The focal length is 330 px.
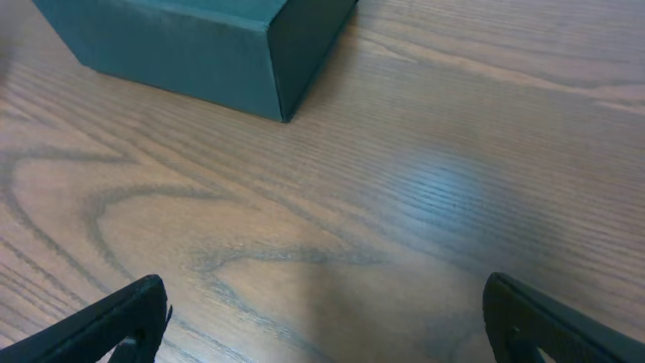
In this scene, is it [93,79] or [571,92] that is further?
[93,79]

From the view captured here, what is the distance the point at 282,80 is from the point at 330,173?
0.07 meters

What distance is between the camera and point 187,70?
0.24 metres

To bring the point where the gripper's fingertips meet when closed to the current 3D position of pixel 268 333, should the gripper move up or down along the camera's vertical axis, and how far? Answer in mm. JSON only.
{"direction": "down", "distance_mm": 49}

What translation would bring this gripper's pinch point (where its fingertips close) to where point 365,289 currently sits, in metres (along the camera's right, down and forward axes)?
(0.026, 0.028, 0.092)

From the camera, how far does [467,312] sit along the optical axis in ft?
0.58

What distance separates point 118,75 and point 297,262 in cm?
23.9

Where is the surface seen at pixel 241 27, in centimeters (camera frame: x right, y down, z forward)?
(-4.5, -8.8, 18.9)

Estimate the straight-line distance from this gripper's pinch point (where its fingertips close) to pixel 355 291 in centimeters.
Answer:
9.8

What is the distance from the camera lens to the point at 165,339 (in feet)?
0.59

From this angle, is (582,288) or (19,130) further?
(19,130)

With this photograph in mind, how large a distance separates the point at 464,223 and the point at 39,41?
0.43 meters

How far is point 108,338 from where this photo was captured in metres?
0.07

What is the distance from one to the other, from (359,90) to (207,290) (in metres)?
0.19

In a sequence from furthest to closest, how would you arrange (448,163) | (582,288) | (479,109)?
(479,109) → (448,163) → (582,288)

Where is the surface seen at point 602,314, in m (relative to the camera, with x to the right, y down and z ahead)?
(0.150, 0.071, 0.173)

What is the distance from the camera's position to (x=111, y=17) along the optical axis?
0.23 metres

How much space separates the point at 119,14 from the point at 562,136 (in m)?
0.32

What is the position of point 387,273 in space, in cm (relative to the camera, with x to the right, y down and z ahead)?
(4.0, 5.5, 19.0)

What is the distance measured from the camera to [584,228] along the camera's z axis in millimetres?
198

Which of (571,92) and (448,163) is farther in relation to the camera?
(571,92)

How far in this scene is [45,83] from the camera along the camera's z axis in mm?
297

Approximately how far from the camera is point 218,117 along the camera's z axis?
0.862 ft

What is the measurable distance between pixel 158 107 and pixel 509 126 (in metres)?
0.28

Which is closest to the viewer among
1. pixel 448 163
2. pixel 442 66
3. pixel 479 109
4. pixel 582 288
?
pixel 582 288

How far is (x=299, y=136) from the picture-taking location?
24.8cm

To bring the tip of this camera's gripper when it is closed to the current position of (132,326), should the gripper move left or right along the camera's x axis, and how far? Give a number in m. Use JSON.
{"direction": "left", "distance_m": 0.046}
